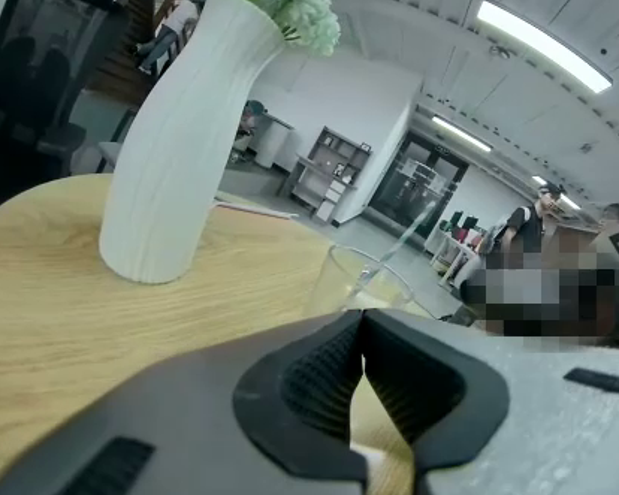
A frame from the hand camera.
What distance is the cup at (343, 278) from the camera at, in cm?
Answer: The depth is 17.6cm.
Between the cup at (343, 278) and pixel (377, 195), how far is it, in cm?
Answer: My estimate is 482.8cm.
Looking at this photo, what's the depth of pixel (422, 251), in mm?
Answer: Depth: 4801mm.
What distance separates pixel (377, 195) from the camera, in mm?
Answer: Approximately 4643mm.
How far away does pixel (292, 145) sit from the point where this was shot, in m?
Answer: 3.491m, roughly.
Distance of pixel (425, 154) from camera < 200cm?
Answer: No
